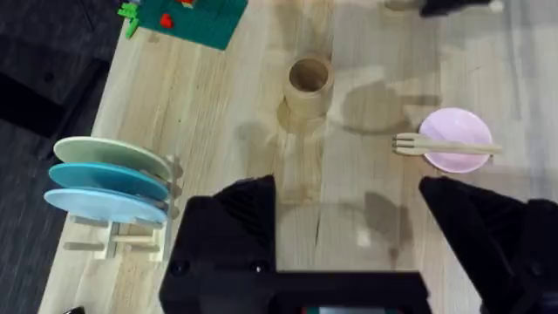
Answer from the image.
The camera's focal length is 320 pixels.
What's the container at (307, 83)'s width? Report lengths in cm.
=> 5.2 centimetres.
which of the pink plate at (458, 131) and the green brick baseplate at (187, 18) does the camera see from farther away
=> The green brick baseplate.
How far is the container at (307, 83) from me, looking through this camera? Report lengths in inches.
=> 15.4 inches.
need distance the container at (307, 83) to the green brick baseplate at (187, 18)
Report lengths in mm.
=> 215 millimetres.
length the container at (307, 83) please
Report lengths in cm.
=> 7.5 centimetres.
